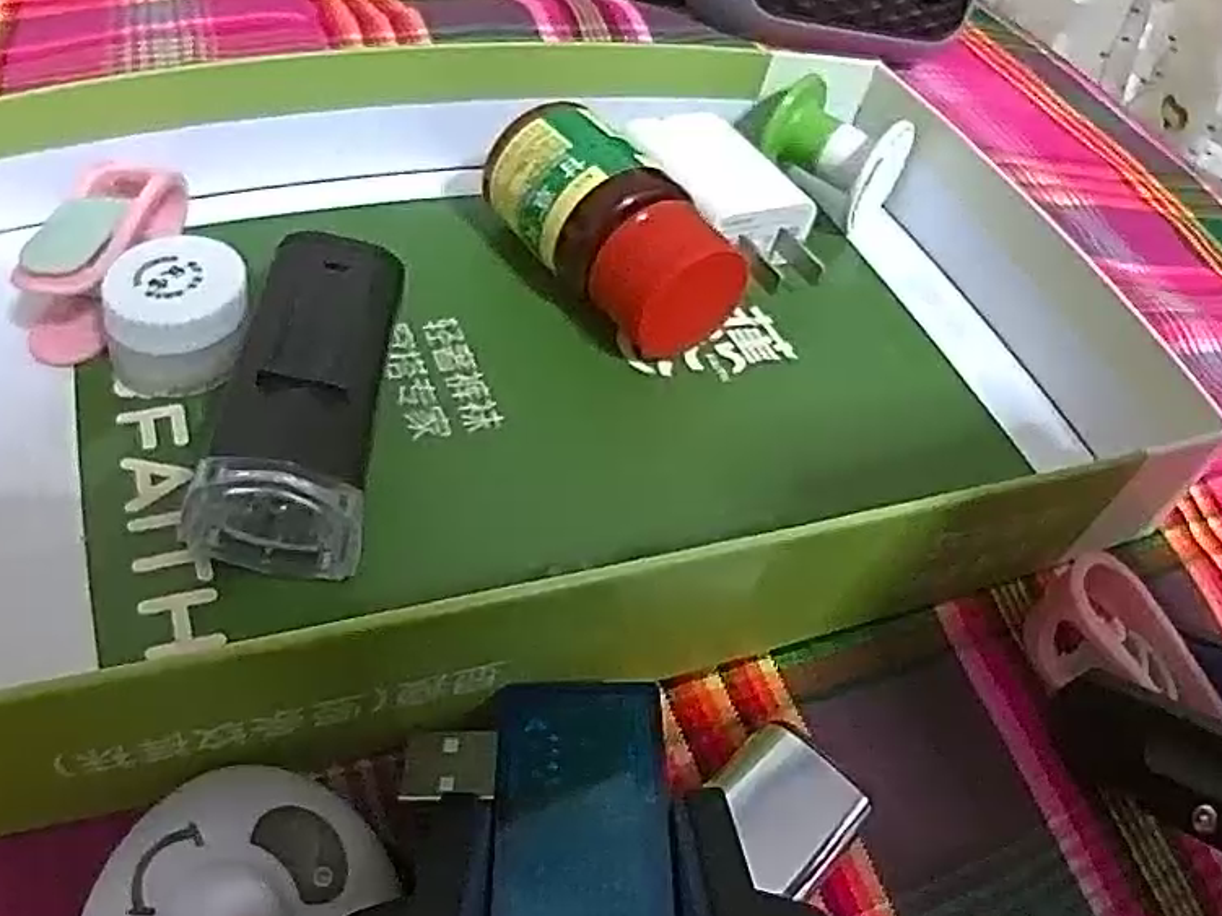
Which way, right or left in the image, would the small white jar seen at <176, 305> be shoved if the red-capped bottle seen at <599, 223> were pushed straight into it? left
If this photo were rotated 90 degrees clockwise, would the small white jar seen at <176, 305> be above or below the silver lighter seen at <794, 817>? above
Which side edge of the frame is the green box seen at <282, 695> farthest from: right or left? right
Is it wrong to say that the silver lighter seen at <794, 817> sits right of the red-capped bottle seen at <599, 223> from the camera's point of view? no
